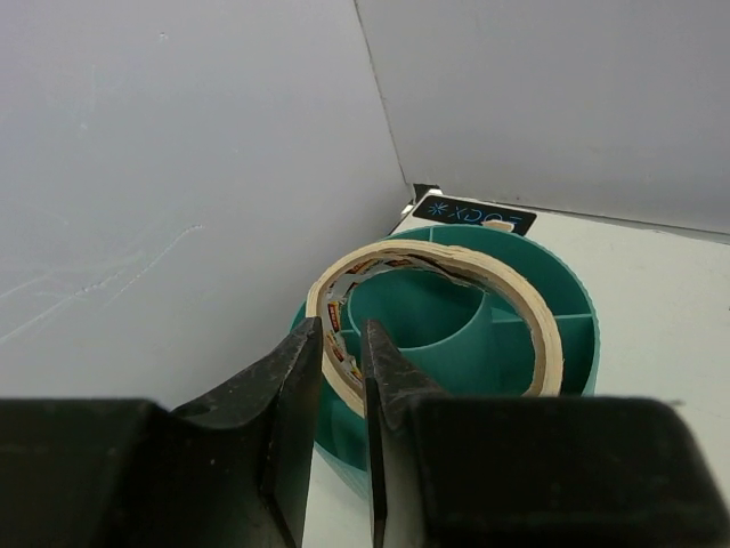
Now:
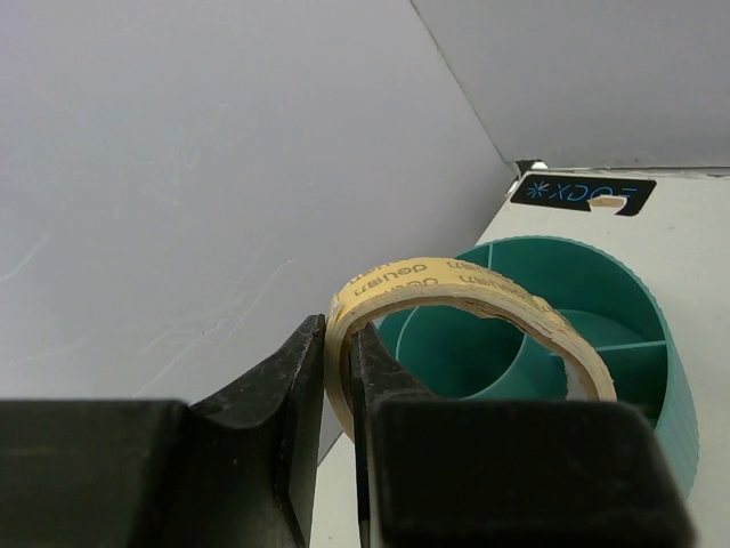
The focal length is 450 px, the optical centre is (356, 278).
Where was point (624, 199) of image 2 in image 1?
[511, 224]
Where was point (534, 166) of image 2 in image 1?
[430, 191]
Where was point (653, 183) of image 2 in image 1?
[534, 215]
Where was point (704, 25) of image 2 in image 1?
[589, 94]
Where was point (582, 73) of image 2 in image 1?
[492, 112]
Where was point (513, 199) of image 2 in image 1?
[415, 213]
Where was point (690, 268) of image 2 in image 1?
hidden
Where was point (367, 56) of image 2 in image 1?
[311, 44]
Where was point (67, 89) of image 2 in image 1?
out of view
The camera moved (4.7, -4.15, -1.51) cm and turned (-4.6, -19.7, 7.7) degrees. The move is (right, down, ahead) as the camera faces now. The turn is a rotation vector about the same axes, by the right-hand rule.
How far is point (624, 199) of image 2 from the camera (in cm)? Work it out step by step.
Match in image 1: (511, 224)
Lens distortion: small
With the camera's turn undone = (511, 224) rotated by (4.6, 19.7, -7.7) degrees = (707, 134)
Parallax in x = 707 - 624 = 83 px
Pixels from centre = 707 - 356 = 351 px
Depth = (focal length * move right - pixels from centre * move ahead) / parallax = (450 * 4.7 - 351 * (-1.51)) / 83 = (2115 - (-530.01)) / 83 = 2645.01 / 83 = 31.9 cm
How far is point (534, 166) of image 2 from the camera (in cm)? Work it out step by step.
Match in image 1: (430, 191)
Lens distortion: small
With the camera's turn undone = (430, 191) rotated by (4.6, 19.7, -7.7) degrees = (591, 117)
Parallax in x = 591 - 534 = 57 px
Pixels from centre = 591 - 356 = 235 px
Depth = (focal length * move right - pixels from centre * move ahead) / parallax = (450 * 4.7 - 235 * (-1.51)) / 57 = (2115 - (-354.85)) / 57 = 2469.85 / 57 = 43.3 cm
